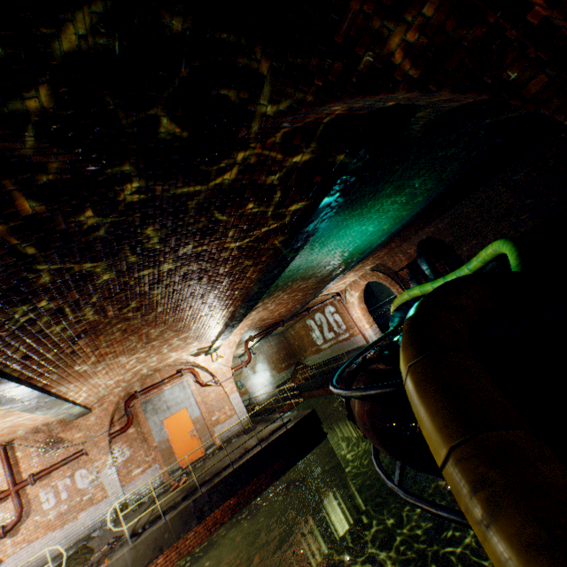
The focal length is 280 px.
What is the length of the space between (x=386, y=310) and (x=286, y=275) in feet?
45.2

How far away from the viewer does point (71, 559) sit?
910cm

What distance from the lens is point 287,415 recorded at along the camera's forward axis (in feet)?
46.9

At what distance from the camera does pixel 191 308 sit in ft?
22.8

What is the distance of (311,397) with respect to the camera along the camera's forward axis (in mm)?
22031

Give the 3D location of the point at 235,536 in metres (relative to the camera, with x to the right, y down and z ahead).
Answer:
(-1.63, 8.54, 9.57)

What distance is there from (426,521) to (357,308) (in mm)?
10598

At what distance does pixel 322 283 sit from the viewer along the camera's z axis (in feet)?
40.1

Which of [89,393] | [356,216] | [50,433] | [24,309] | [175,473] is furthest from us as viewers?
[175,473]

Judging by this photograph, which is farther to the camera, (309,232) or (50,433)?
(50,433)

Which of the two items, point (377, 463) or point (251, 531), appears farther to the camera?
point (251, 531)

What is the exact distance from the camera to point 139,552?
8484mm

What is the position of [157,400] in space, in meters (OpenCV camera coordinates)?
(-5.44, 5.06, 12.23)

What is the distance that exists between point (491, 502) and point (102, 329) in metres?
5.96

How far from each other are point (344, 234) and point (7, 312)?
7.19m

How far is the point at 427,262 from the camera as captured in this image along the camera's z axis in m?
12.4

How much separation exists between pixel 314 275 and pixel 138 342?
6404 millimetres

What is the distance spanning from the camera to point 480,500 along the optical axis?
103 cm

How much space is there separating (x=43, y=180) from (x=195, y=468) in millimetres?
12813

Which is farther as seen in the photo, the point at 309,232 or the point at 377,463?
the point at 309,232

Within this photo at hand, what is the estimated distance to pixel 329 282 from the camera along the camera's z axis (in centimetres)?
1216

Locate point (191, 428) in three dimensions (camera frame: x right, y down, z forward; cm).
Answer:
(-398, 629, 1231)

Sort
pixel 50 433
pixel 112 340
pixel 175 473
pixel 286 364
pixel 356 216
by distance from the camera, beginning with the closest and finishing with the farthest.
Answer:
pixel 112 340, pixel 356 216, pixel 50 433, pixel 175 473, pixel 286 364
